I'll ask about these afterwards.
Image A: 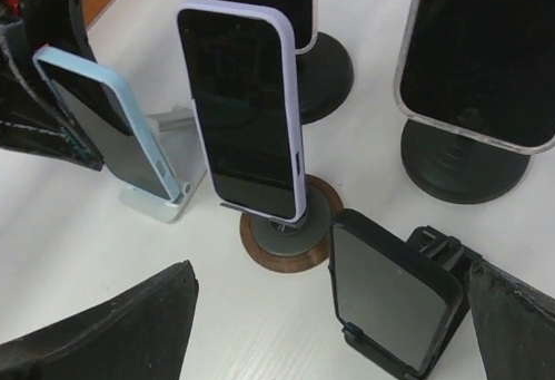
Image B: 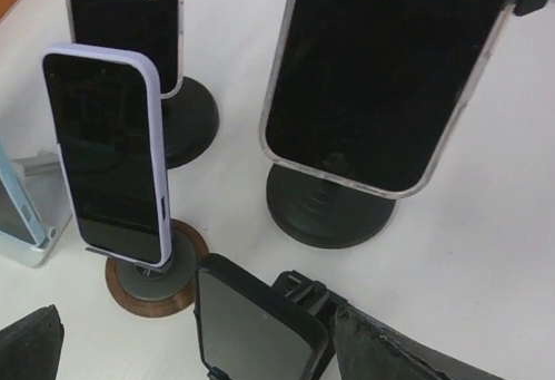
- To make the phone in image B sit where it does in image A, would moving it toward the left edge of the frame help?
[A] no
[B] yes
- A
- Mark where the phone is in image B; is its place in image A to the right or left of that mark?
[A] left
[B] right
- B
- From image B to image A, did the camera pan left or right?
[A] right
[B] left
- B
